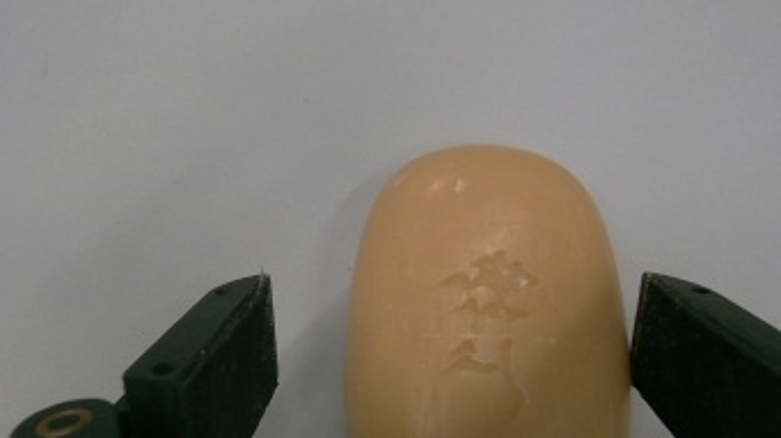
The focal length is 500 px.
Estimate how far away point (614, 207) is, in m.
0.131
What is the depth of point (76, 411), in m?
0.066
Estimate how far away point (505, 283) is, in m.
0.098
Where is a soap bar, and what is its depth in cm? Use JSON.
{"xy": [491, 372], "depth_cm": 9.4}
